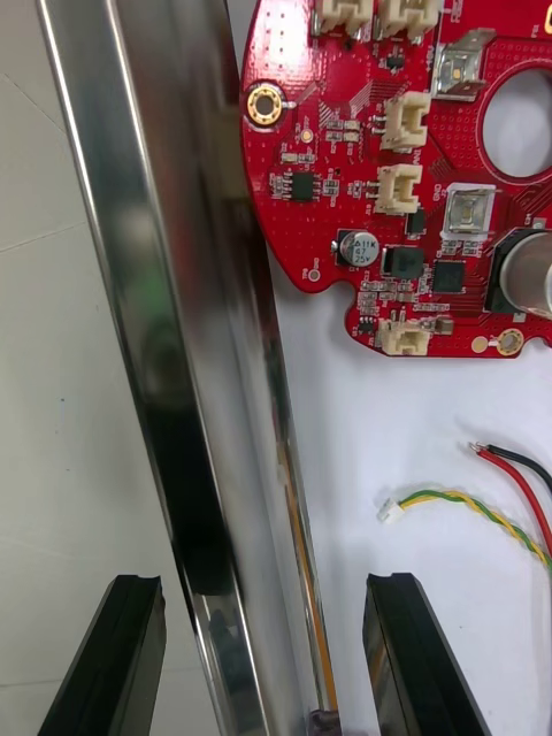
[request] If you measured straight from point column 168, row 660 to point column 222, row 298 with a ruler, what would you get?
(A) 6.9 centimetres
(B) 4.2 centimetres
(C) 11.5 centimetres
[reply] (C)
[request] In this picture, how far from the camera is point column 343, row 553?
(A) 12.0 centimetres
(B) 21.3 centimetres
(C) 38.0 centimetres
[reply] (A)
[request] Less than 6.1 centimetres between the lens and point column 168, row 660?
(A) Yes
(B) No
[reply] (B)
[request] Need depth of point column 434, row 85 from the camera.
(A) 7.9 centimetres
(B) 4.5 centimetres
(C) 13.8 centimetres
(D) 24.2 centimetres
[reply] (A)
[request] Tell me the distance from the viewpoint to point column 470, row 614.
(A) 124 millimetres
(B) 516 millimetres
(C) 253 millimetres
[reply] (A)
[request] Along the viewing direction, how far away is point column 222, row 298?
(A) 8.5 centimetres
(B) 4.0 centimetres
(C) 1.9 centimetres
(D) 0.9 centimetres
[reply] (A)
